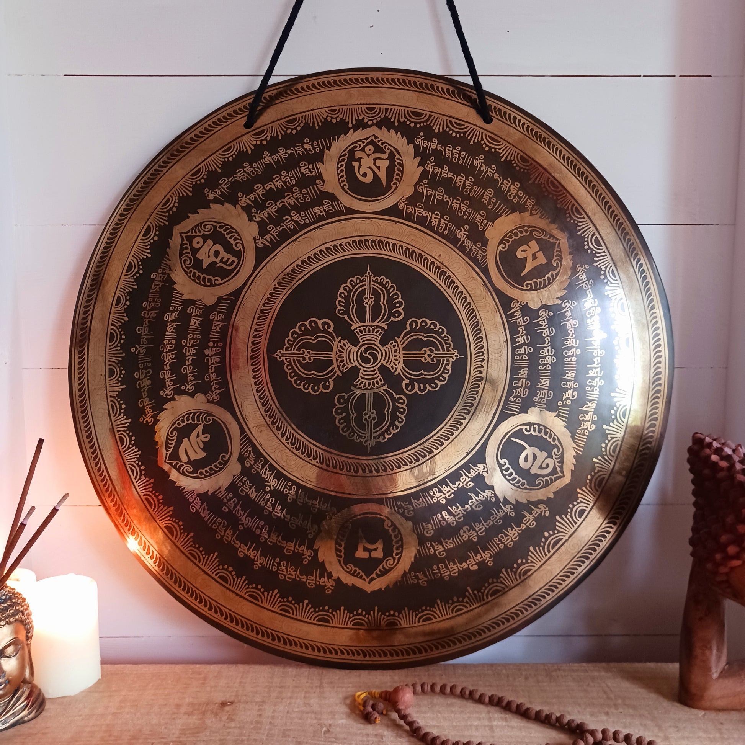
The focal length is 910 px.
The depth of the white pillar candle at (65, 634) is seventy-four centimetres.
The z-distance from the camera to the bronze gong at (370, 369) is seventy-seven centimetres.
Measured from the camera, the spot at pixel (130, 302) is seventy-seven centimetres away.
The spot at pixel (51, 601) appears at a camera distance of seventy-six centimetres.
Taking depth into account, the white pillar candle at (65, 634) and the bronze gong at (370, 369) are thirty-three centimetres apart.
The spot at pixel (51, 601) and the spot at pixel (139, 344) are twenty-three centimetres apart.
The distance between the camera and the spot at pixel (548, 512) comes out to seventy-seven centimetres.
